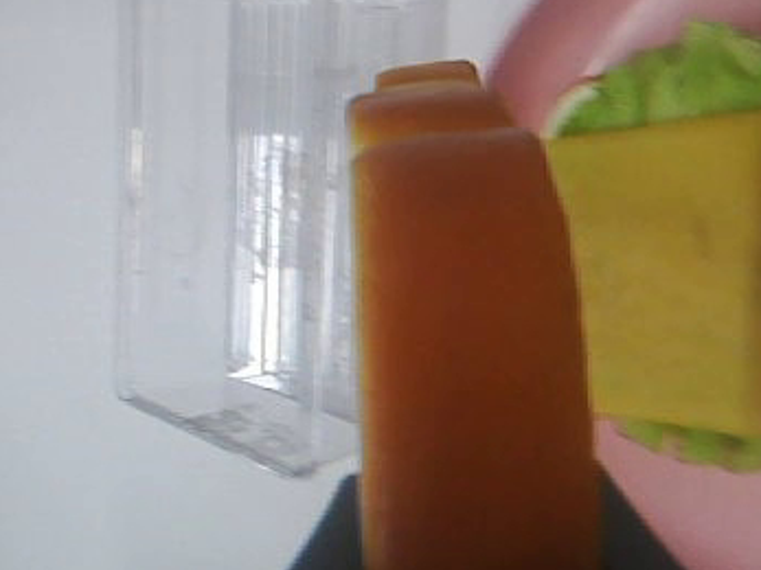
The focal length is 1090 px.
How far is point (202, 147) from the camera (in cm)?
49.9
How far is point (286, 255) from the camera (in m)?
0.465
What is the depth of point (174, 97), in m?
0.485
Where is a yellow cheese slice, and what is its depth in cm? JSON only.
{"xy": [683, 204], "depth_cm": 27.8}
